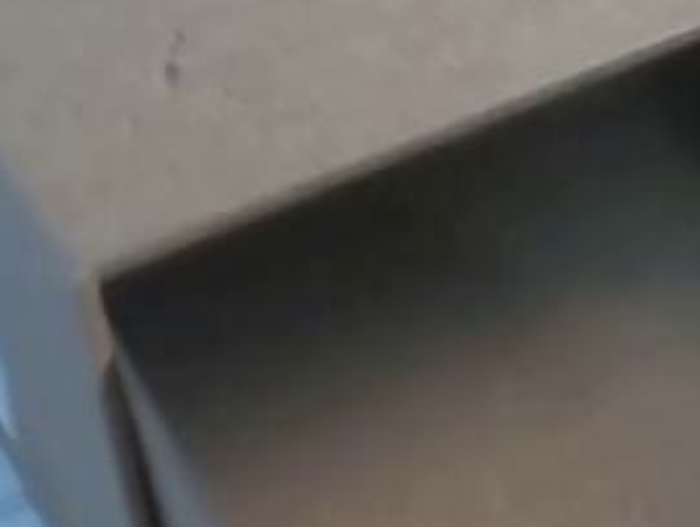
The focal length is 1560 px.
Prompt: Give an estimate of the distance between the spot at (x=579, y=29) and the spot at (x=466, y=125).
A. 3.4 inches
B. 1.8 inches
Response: B

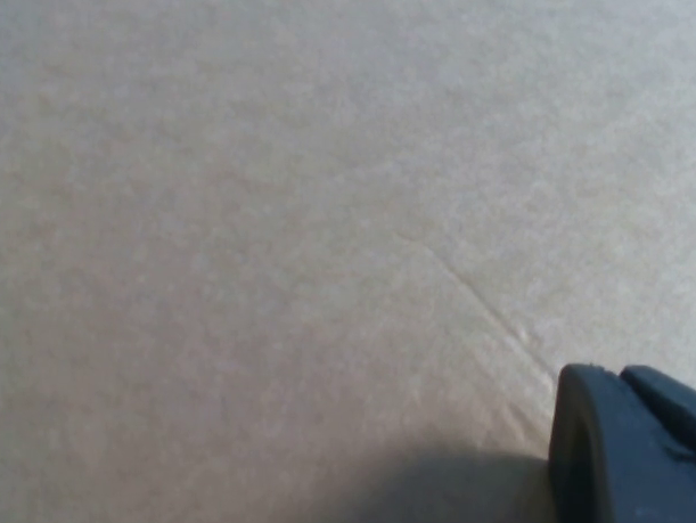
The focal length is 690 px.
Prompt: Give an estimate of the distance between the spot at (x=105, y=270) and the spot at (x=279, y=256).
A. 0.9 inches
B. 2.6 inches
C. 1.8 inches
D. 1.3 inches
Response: D

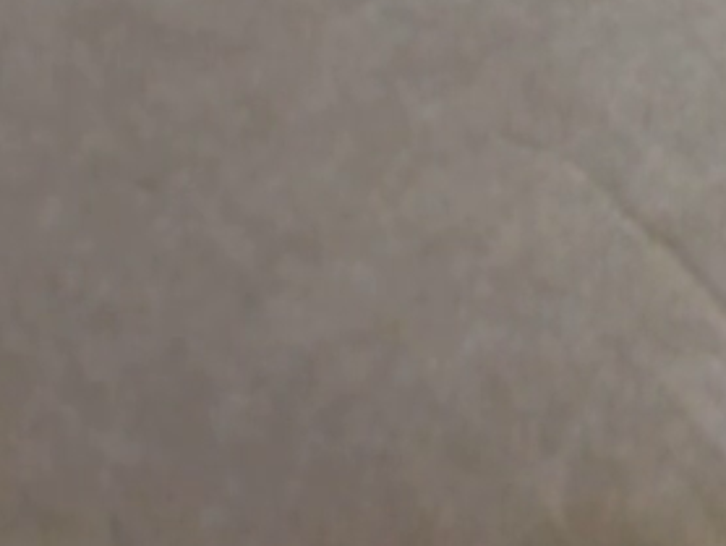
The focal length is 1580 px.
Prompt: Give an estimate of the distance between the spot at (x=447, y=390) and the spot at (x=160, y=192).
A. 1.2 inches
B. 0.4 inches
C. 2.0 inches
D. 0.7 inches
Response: A

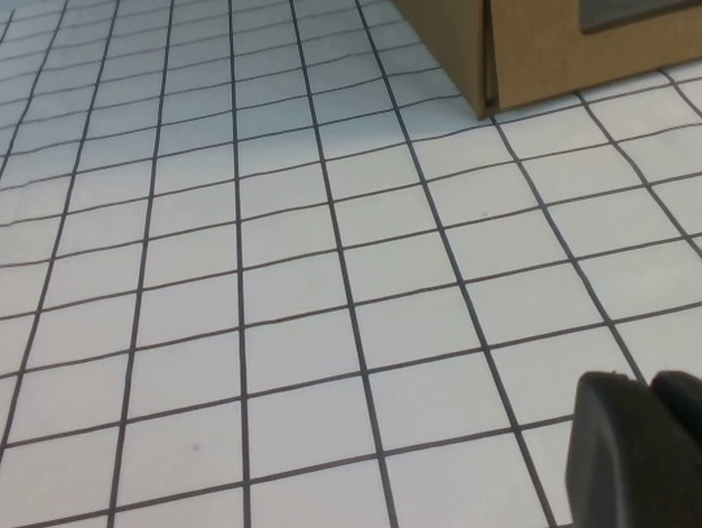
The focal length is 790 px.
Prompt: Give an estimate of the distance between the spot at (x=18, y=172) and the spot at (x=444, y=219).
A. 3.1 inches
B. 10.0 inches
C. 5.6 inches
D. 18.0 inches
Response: B

